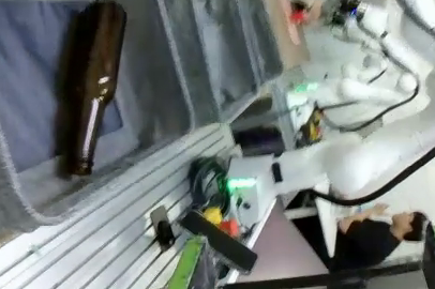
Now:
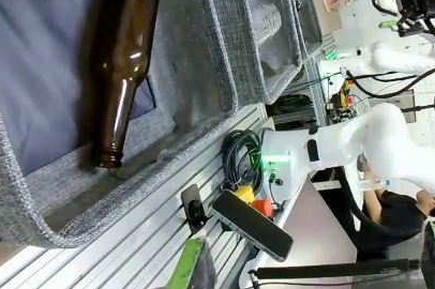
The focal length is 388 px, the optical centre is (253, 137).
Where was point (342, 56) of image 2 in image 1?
[311, 88]
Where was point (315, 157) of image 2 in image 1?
[279, 179]
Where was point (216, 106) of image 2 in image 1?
[175, 124]
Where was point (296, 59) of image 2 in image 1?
[254, 86]
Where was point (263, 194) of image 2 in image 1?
[230, 216]
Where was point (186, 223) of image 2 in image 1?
[156, 241]
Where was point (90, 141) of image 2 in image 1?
[65, 152]
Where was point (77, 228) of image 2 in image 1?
[53, 211]
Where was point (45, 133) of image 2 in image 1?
[27, 142]
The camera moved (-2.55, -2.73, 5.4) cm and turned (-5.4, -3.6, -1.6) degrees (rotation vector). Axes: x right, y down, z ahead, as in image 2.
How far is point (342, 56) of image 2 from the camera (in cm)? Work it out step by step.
Same point in image 1: (311, 88)
Lens distortion: small
Without the rotation = (311, 88) rotated by (5.4, 3.6, 1.6) degrees = (339, 52)
Disparity in y = 52 − 56 = -4 px, too small to triangulate
Estimated depth ≈ 214.6 cm
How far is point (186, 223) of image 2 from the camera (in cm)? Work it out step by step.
Same point in image 1: (156, 241)
Lens distortion: too large to triangulate
Estimated depth ≈ 69.8 cm
